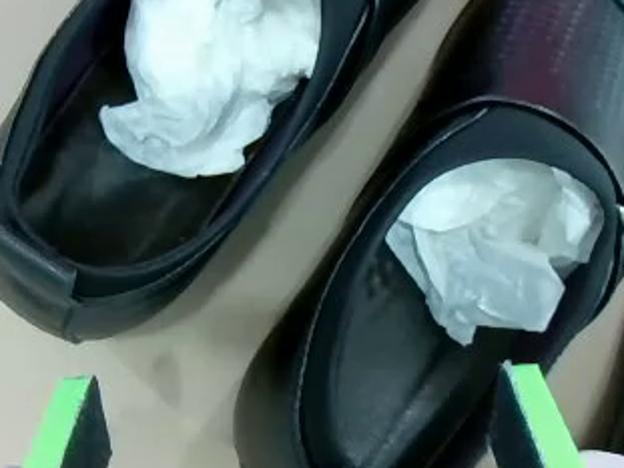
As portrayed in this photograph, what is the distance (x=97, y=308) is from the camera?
0.560 ft

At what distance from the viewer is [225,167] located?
19.4 cm

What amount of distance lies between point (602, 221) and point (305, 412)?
0.097 m

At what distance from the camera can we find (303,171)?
268mm

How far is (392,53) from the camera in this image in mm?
278

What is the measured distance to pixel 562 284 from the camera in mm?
199

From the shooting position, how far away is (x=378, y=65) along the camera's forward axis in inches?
10.87

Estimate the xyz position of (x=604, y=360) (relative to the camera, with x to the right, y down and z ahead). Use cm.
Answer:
(12.3, 5.4, 28.7)

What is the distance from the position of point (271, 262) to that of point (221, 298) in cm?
2.2

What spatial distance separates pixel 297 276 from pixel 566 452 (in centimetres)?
16.6

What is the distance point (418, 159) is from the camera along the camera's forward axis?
0.187 metres

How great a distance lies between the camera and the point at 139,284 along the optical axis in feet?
0.565

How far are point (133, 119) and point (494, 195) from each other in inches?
4.03

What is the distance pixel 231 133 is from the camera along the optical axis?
0.636 ft

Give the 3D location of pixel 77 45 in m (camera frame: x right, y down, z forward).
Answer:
(-0.059, -0.047, 0.174)

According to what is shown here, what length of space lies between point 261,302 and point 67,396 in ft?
0.454

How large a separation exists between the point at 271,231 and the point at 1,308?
0.336 ft

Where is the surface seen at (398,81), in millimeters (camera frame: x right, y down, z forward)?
(34, -59, 278)
